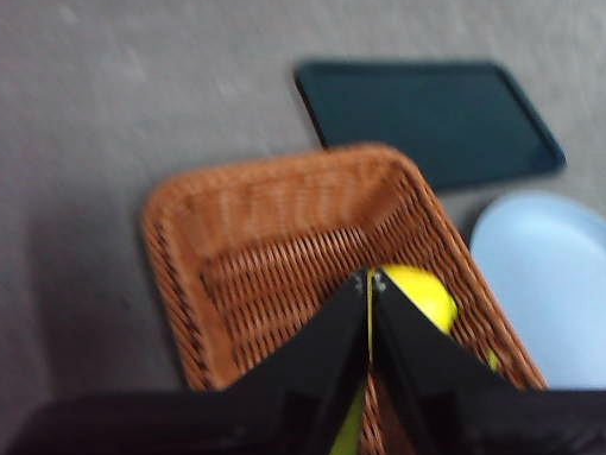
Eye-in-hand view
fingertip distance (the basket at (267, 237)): 26.4 centimeters
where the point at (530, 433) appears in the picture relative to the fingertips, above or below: Below
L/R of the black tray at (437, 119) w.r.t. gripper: Right
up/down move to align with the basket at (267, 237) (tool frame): Down by 10.3 centimeters
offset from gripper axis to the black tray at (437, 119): Right by 6.8 centimeters / down by 6.3 centimeters
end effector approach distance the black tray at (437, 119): 41.3 centimeters
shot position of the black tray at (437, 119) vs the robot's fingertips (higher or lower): Higher
